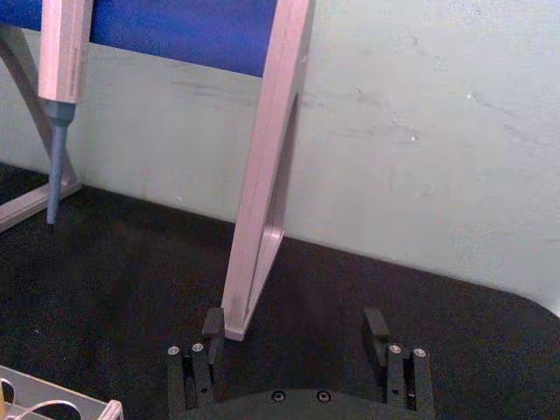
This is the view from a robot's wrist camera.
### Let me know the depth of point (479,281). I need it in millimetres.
428

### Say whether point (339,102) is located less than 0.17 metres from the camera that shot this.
no

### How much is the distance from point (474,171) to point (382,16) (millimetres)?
187

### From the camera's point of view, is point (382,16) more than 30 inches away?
no

